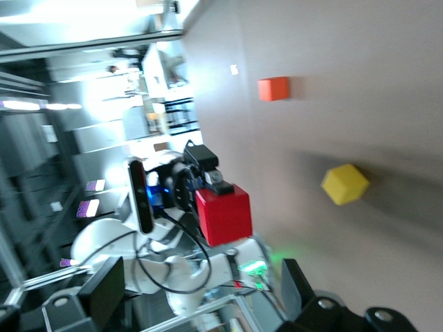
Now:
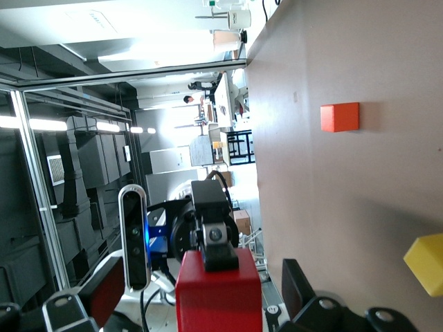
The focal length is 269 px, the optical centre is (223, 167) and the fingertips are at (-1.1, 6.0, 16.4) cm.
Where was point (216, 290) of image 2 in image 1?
[225, 203]
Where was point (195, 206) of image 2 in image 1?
[198, 162]
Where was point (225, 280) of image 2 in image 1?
[230, 197]
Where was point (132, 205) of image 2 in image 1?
[136, 171]
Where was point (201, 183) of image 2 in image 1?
[194, 146]
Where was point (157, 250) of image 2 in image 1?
[154, 204]
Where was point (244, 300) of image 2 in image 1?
[240, 207]
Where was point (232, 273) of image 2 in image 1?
[231, 194]
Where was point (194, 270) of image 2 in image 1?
[209, 196]
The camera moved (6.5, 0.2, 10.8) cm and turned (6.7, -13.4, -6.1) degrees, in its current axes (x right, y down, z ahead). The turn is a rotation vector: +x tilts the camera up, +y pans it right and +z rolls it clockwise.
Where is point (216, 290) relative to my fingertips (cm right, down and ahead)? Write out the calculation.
In image 1: (225, 203)
Lens distortion: small
Corrected for the turn = (225, 203) rotated by (-6.7, 13.4, 6.1) degrees = (284, 241)
Parallax in x = 284 - 216 = 68 px
Pixels from centre = 284 - 223 = 61 px
Depth = (focal length × move right - pixels from centre × move ahead) / parallax = (269 × 6.5 - 61 × 10.8) / 68 = (1748.5 - 658.8) / 68 = 1089.7 / 68 = 16.0 cm
Right of the camera = (x - centre x) × depth / focal length = (216 - 223) × 16.0 / 269 = -0.4 cm
Down from the camera = (y - centre y) × depth / focal length = (290 - 167) × 16.0 / 269 = 7.3 cm
Offset = (right, down, depth) - fingertips = (-0.4, 7.3, 16.0) - (-1.1, 6.0, 16.4) = (0.7, 1.3, -0.4) cm
Between the fingers? maybe
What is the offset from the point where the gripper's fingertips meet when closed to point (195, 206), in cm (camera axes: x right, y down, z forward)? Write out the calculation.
In image 1: (198, 162)
Lens distortion: small
Corrected for the turn = (198, 162) rotated by (-6.7, 13.4, 6.1) degrees = (260, 194)
Parallax in x = 260 - 195 = 65 px
Pixels from centre = 260 - 223 = 37 px
Depth = (focal length × move right - pixels from centre × move ahead) / parallax = (269 × 6.5 - 37 × 10.8) / 65 = (1748.5 - 399.6) / 65 = 1348.9 / 65 = 20.8 cm
Right of the camera = (x - centre x) × depth / focal length = (195 - 223) × 20.8 / 269 = -2.2 cm
Down from the camera = (y - centre y) × depth / focal length = (206 - 167) × 20.8 / 269 = 3.0 cm
Offset = (right, down, depth) - fingertips = (-2.2, 3.0, 20.8) - (-1.1, 6.0, 16.4) = (-1.1, -3.0, 4.4) cm
Between the fingers? no
